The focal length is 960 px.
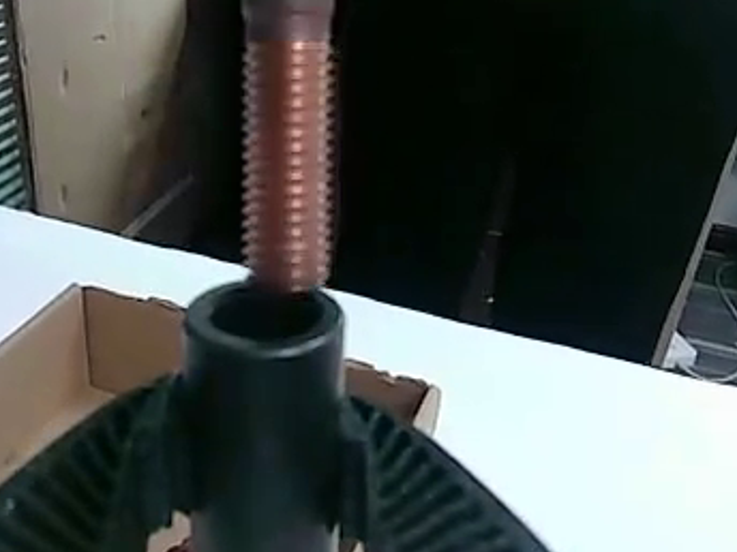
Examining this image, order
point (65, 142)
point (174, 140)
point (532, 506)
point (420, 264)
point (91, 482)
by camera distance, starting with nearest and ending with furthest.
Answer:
1. point (91, 482)
2. point (532, 506)
3. point (420, 264)
4. point (65, 142)
5. point (174, 140)

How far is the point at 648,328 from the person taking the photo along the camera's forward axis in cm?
96.9

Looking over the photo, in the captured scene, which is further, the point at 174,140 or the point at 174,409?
the point at 174,140

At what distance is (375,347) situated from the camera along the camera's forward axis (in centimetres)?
45.3

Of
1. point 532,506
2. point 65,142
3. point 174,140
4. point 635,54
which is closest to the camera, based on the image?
point 532,506

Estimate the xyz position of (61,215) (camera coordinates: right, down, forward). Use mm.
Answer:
(-384, -76, 1181)

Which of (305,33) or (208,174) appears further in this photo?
(208,174)

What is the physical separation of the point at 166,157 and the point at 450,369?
105.5 centimetres

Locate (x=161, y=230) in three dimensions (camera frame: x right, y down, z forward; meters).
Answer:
(-0.318, -0.071, 1.464)

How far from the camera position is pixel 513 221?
93.4 cm

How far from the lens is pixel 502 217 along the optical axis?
0.942 m

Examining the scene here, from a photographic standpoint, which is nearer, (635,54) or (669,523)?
(669,523)

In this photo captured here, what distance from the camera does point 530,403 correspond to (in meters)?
0.430

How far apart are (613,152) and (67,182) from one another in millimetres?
670

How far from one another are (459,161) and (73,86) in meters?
0.523

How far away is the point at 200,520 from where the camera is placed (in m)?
0.127

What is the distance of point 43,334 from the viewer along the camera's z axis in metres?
0.356

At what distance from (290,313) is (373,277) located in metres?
0.871

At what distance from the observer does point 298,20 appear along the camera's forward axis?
0.110 metres

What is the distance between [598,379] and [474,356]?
0.184 feet

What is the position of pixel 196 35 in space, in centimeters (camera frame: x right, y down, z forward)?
(-25.8, -36.2, 143.2)

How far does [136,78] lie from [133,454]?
124.9 centimetres

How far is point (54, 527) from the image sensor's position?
99 millimetres
